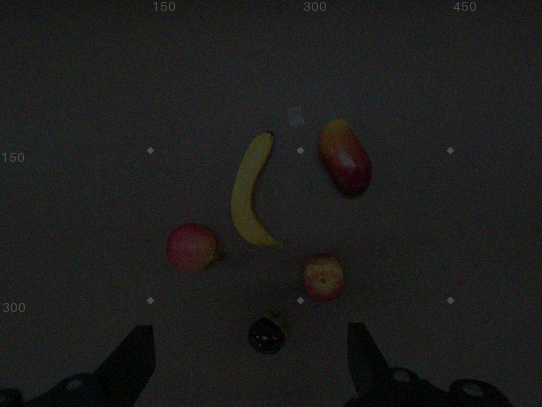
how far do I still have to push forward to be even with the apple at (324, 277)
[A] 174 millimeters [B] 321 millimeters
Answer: B
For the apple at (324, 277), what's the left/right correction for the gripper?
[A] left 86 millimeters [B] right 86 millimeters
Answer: B
